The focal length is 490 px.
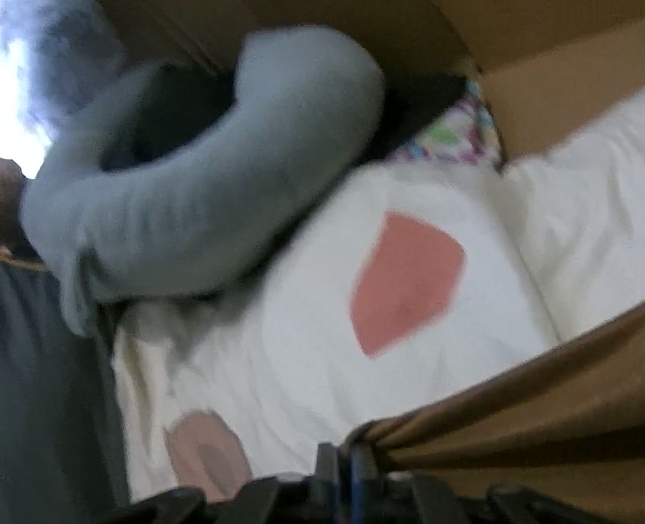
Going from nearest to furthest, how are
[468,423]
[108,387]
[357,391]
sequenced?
1. [468,423]
2. [357,391]
3. [108,387]

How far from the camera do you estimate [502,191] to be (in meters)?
0.302

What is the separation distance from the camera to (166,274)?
0.986 ft

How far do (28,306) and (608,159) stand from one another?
438mm

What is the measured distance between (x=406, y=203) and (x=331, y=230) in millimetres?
45

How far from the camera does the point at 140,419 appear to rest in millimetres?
326

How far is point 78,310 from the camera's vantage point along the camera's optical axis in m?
0.297

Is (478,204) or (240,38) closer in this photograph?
(478,204)

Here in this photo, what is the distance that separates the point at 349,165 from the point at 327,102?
4.2 cm

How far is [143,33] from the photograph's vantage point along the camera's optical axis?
0.420 m

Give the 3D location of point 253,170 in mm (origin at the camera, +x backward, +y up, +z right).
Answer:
(-269, 52, -39)

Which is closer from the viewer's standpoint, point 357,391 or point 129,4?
point 357,391

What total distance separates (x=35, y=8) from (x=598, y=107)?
1.584 ft

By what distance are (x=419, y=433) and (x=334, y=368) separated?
4.37 inches

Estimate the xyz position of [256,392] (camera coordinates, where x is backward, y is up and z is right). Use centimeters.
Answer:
(-27.5, -7.6, -3.9)

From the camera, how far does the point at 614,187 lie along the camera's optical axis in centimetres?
23.9

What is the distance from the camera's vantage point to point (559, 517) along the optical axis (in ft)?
0.237

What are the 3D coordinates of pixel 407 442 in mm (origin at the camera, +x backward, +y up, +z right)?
(-143, -57, 27)

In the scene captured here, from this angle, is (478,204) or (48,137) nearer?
(478,204)

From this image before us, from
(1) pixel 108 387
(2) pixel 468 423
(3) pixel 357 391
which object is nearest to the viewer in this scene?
(2) pixel 468 423

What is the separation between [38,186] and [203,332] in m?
0.185

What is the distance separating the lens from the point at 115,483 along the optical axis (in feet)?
1.027

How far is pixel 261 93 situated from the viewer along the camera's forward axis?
280mm
